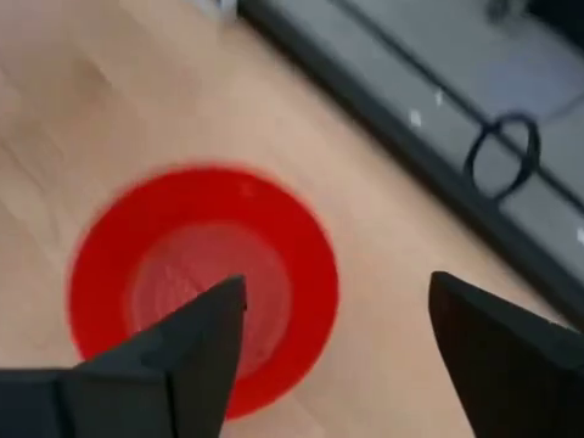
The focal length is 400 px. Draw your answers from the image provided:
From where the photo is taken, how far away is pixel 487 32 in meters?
1.577

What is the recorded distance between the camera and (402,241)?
255 millimetres

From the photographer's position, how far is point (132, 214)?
8.04 inches

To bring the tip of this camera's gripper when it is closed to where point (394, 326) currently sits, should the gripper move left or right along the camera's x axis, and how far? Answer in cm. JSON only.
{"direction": "right", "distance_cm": 4.9}

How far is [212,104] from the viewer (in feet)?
0.895

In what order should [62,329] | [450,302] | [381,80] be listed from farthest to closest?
1. [381,80]
2. [62,329]
3. [450,302]

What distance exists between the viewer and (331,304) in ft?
0.651

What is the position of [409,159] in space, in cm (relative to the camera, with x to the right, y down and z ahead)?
(8.1, -4.1, 27.1)

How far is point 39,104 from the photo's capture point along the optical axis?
9.86 inches

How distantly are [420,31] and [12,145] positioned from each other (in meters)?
1.612

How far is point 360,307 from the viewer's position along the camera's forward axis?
0.232 m

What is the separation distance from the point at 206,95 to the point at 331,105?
3.57 inches

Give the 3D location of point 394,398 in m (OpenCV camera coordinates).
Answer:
(0.057, 0.099, 0.214)

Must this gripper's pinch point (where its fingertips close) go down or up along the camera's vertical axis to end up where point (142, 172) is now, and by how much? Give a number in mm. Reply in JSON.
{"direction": "up", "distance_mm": 48}

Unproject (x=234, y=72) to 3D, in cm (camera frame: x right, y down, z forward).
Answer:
(-4.2, -10.8, 28.8)

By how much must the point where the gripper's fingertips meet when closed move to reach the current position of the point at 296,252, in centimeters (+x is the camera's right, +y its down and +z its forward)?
(-0.9, 0.0, 11.6)

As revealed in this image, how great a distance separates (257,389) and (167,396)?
0.140m

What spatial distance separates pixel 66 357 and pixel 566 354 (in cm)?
21.1

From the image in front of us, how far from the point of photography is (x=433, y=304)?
10.2cm

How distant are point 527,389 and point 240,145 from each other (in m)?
0.225

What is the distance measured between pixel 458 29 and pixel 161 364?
5.990ft

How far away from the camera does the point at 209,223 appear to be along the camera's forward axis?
0.770 ft

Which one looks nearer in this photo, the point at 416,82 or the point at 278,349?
the point at 278,349

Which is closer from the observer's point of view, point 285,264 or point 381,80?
point 285,264

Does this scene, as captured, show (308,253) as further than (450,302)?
Yes

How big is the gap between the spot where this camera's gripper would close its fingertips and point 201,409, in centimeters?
5.0

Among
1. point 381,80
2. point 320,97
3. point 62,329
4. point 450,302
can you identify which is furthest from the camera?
point 381,80
